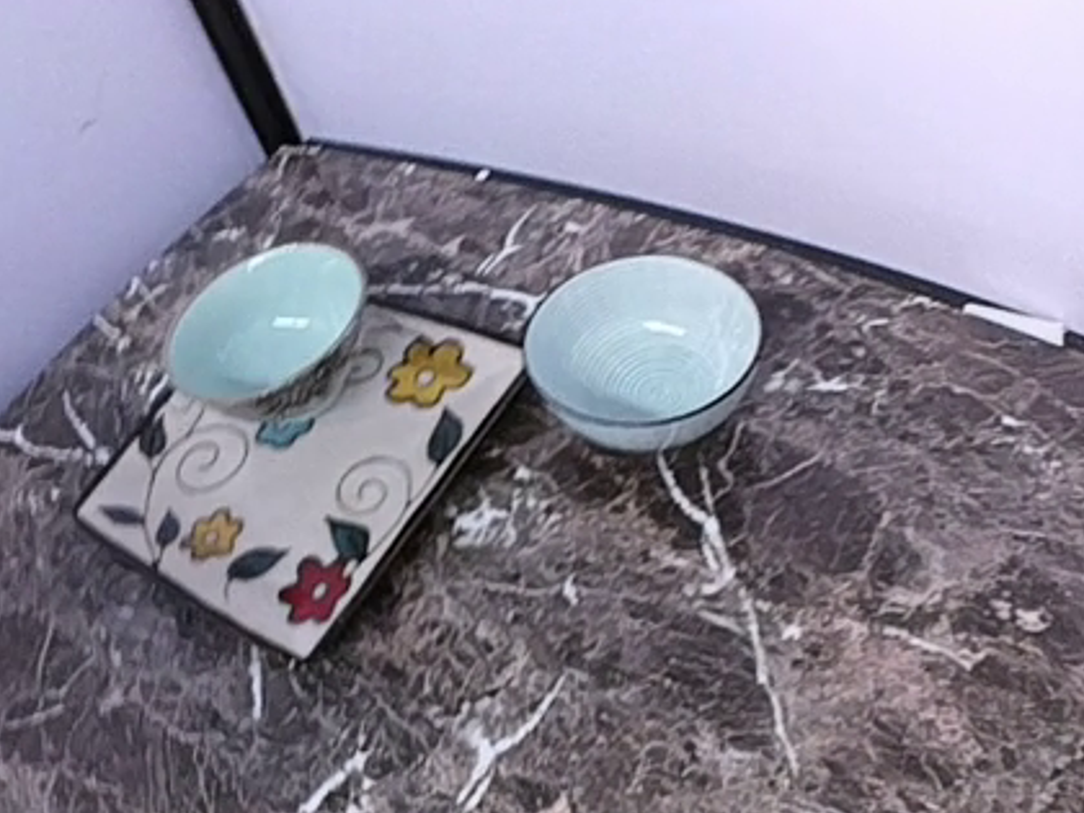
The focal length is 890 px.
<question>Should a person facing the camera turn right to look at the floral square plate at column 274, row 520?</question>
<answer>Yes</answer>
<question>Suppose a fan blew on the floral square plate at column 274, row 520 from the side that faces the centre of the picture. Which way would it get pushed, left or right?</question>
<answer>Left</answer>
